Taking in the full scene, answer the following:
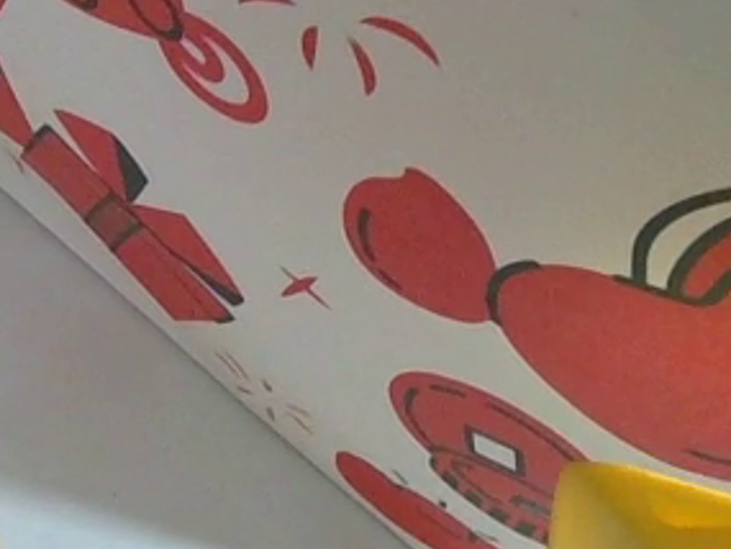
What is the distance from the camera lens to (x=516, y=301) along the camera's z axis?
0.12m

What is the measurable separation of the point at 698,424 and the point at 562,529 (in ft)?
0.10

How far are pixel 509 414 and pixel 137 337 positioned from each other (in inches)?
3.94

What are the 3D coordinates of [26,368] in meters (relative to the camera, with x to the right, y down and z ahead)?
(-0.070, 0.019, 0.206)

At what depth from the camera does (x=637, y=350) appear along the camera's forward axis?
0.12 metres

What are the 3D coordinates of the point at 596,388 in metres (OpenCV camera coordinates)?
(0.027, 0.013, 0.126)

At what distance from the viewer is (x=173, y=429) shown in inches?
8.28

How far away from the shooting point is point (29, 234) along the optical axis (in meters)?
0.22

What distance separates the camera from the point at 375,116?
11.5 centimetres

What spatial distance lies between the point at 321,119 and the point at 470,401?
4.8 centimetres

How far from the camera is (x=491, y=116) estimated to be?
103 millimetres

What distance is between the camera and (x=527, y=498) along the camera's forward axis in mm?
160

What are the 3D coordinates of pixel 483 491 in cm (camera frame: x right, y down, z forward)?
(1.8, 3.3, 16.7)

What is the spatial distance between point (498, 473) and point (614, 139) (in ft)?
0.25

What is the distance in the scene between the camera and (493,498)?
0.17 metres

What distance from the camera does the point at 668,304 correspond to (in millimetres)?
108

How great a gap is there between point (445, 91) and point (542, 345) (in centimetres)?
3.7
